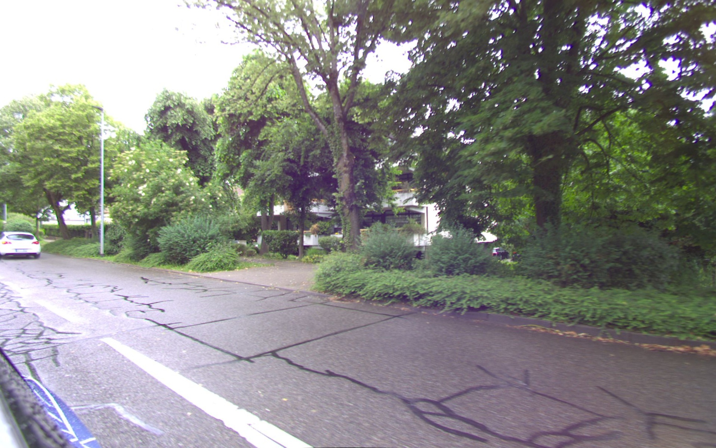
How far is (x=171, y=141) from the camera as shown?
23303 mm

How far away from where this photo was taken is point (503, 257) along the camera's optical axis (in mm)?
8063

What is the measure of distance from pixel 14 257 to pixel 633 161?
30.1 metres

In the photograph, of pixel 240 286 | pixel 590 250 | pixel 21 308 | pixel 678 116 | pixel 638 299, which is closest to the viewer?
pixel 638 299

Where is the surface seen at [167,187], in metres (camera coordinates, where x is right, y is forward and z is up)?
(-8.26, 16.67, 1.51)

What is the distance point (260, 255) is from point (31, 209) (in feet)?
86.6

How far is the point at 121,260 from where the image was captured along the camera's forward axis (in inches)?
727

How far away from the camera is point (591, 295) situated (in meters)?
6.17

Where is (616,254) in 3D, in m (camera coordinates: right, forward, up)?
(5.03, 7.10, -0.59)

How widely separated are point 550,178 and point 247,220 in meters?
28.0

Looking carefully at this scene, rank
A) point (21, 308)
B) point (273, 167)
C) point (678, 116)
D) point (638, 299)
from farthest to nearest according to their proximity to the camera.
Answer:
point (273, 167)
point (678, 116)
point (21, 308)
point (638, 299)

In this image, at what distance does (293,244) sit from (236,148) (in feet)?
21.2

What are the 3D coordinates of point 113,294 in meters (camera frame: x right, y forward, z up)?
(-5.77, 9.00, -1.69)

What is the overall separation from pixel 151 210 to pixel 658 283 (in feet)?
55.8

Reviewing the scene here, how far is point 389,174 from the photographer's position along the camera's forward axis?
19.4m

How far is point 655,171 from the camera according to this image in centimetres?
1542

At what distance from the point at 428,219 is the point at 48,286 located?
2245 cm

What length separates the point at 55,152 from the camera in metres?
25.9

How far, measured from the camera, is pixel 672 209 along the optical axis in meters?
15.6

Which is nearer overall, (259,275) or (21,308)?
(21,308)

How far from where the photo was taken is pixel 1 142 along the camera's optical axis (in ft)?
86.4

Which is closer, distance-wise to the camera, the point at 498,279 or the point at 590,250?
the point at 590,250

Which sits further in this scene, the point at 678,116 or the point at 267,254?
the point at 267,254
